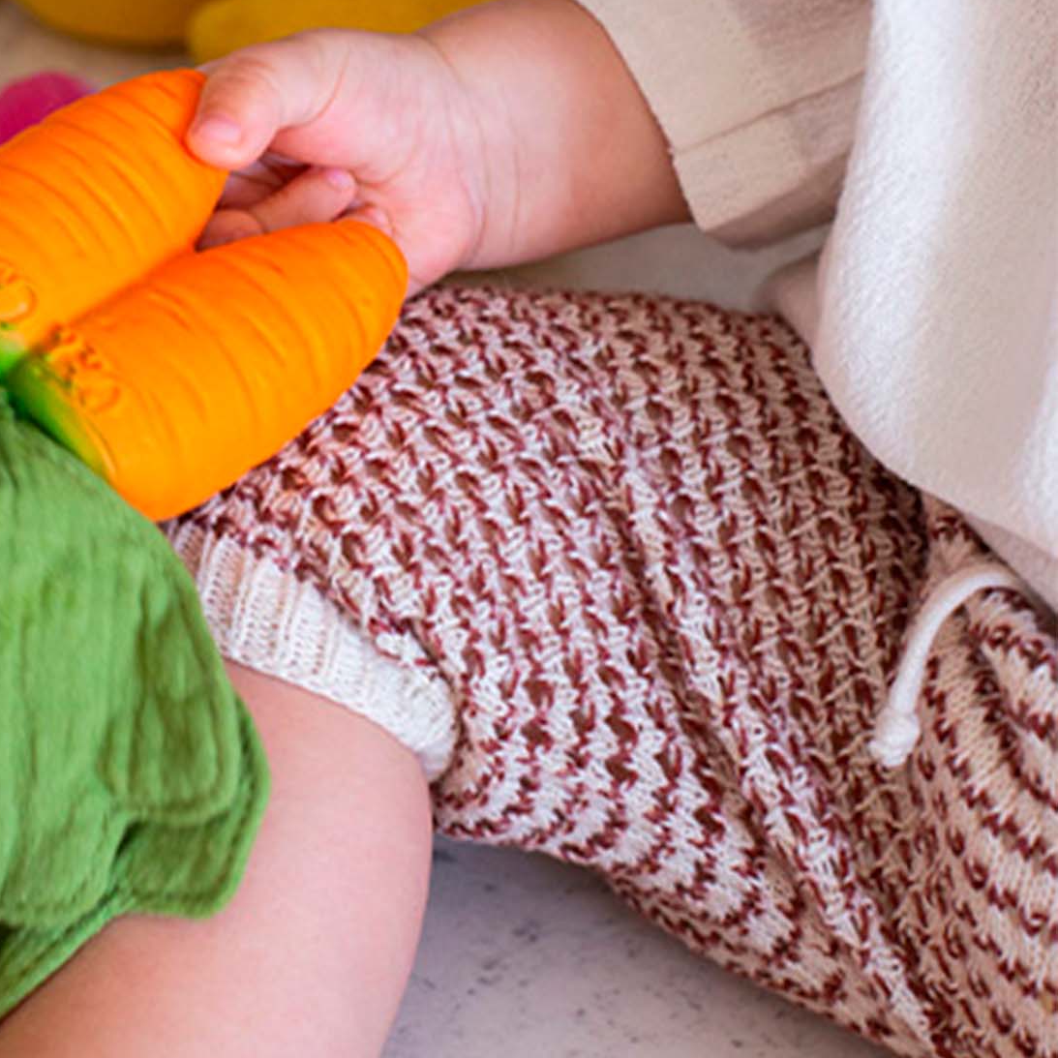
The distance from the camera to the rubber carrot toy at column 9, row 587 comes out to 504 millimetres.
